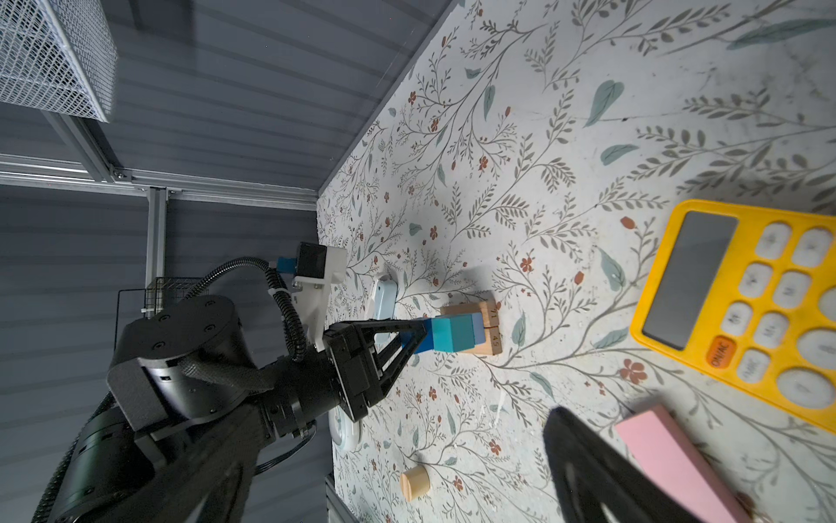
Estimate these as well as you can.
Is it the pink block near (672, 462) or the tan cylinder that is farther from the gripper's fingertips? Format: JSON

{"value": "tan cylinder"}

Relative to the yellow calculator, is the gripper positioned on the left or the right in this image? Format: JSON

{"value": "left"}

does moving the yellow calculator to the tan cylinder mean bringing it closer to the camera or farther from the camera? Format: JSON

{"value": "farther"}

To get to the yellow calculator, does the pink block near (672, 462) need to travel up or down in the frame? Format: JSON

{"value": "up"}

